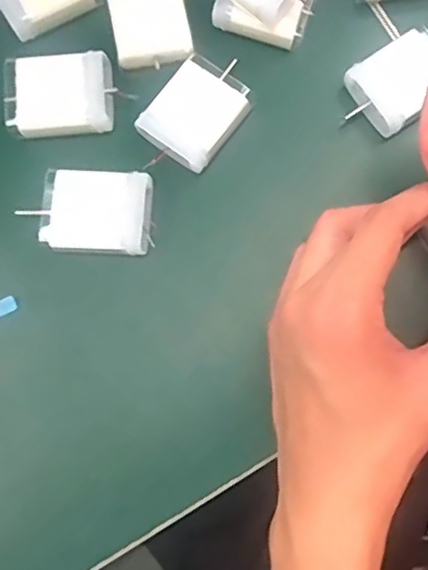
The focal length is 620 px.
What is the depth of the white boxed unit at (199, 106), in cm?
32.5
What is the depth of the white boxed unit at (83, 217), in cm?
31.5
